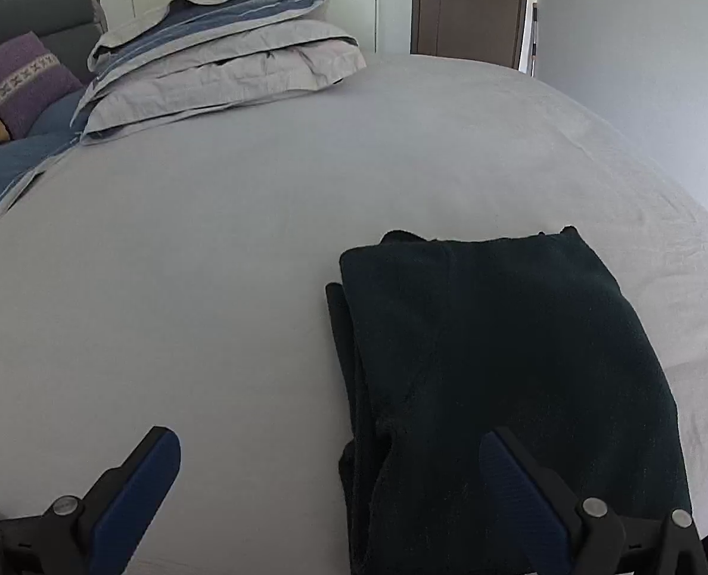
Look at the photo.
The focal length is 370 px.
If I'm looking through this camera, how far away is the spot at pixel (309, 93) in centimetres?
About 75 cm

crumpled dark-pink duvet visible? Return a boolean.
False

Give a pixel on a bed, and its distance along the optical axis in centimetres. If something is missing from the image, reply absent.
(219, 242), 34 cm

